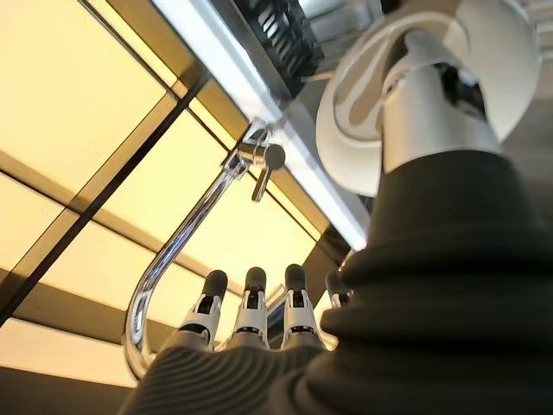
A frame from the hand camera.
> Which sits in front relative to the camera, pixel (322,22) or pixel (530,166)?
Pixel (322,22)
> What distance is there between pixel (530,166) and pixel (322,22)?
0.479 m
